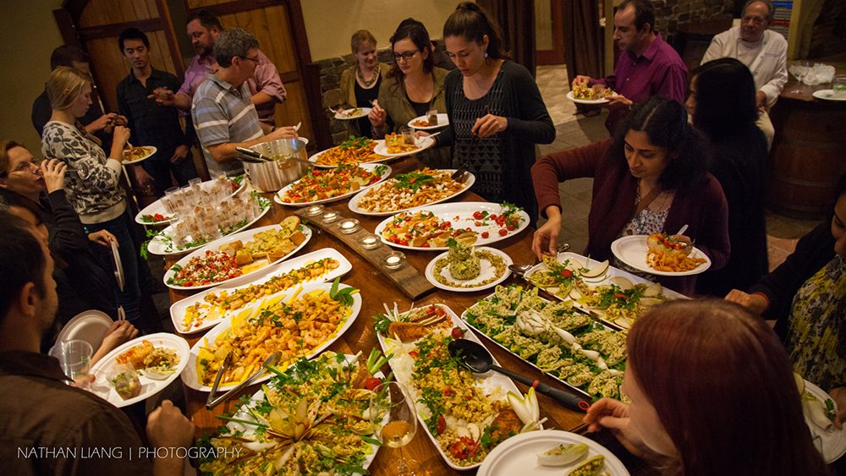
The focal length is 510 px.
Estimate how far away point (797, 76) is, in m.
5.324
